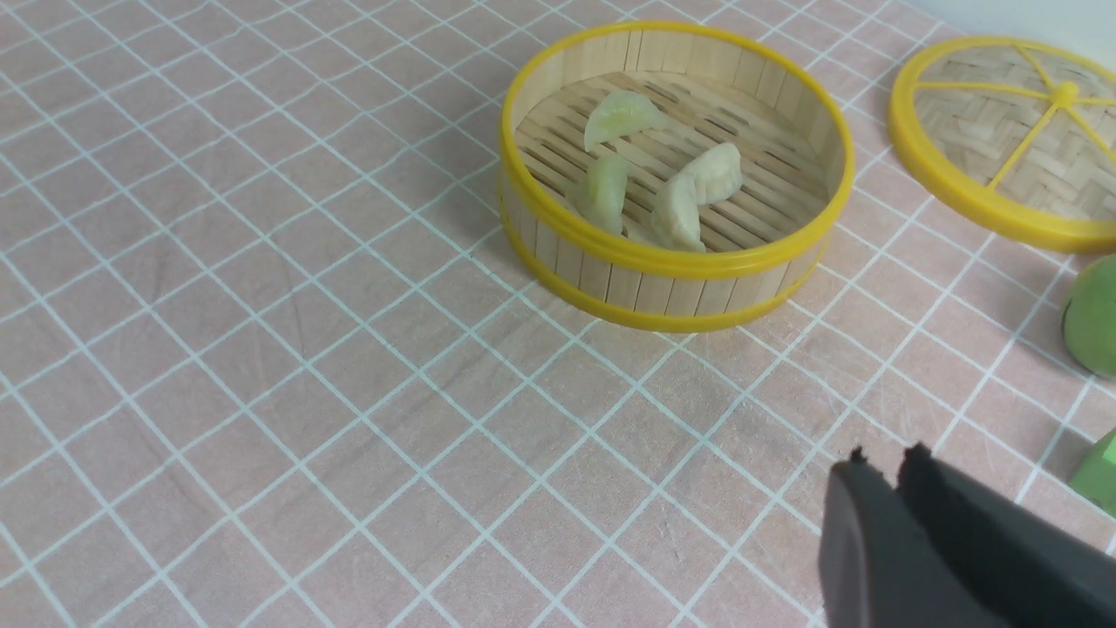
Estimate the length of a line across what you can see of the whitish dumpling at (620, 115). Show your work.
Actual span ≈ 5.0 cm
Edge pixels: (586, 126), (654, 105)
Span in pixels = √((654 - 586)² + (126 - 105)²) = 71 px
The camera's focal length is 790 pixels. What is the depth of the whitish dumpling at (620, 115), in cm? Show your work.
Distance = focal length · actual span / span in pixels = 790 · 5.0 / 71 = 55.6 cm
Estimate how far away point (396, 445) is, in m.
0.42
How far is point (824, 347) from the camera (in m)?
0.48
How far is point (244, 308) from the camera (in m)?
0.47
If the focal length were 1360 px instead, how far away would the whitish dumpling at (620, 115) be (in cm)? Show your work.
Distance = focal length · actual span / span in pixels = 1360 · 5.0 / 71 = 95.8 cm
